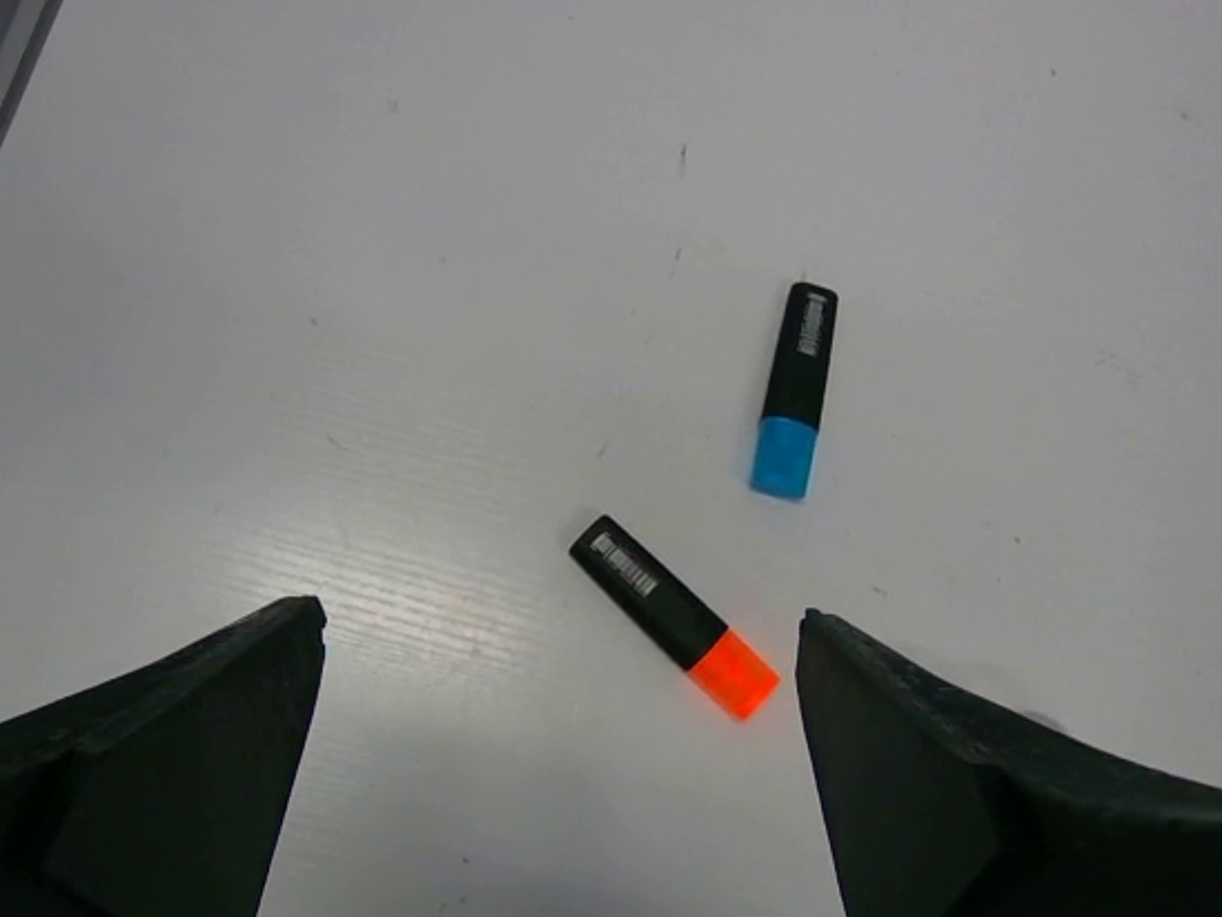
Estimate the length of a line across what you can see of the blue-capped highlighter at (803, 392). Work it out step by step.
Actual size ≈ 2.5 cm
Edge pixels: (770, 385), (822, 396)
Apparent size = √((822 - 770)² + (396 - 385)²) = 53 px
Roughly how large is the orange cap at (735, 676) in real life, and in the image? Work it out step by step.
Actual size ≈ 3.1 cm
Edge pixels: (709, 652), (763, 702)
Apparent size = √((763 - 709)² + (702 - 652)²) = 74 px
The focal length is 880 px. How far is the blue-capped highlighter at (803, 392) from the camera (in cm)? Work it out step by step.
Distance = focal length × actual size / apparent size = 880 × 2.5 / 53 = 41.5 cm
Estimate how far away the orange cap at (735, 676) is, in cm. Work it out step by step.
Distance = focal length × actual size / apparent size = 880 × 3.1 / 74 = 36.9 cm
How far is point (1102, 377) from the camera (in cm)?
44.3
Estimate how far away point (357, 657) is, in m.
0.36
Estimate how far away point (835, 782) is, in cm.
12.4
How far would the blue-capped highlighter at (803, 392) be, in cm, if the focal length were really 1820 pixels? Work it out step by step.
Distance = focal length × actual size / apparent size = 1820 × 2.5 / 53 = 85.8 cm
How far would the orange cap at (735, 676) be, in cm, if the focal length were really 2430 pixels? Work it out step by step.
Distance = focal length × actual size / apparent size = 2430 × 3.1 / 74 = 101.8 cm
